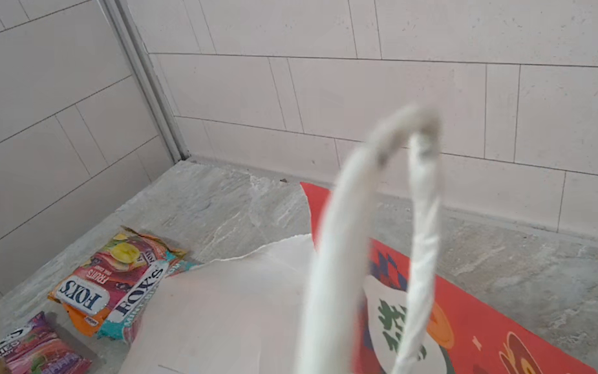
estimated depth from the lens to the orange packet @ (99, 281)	24.0 inches
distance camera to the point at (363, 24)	22.0 inches
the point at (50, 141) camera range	30.6 inches
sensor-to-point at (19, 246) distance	30.3 inches
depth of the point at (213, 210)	29.2 inches
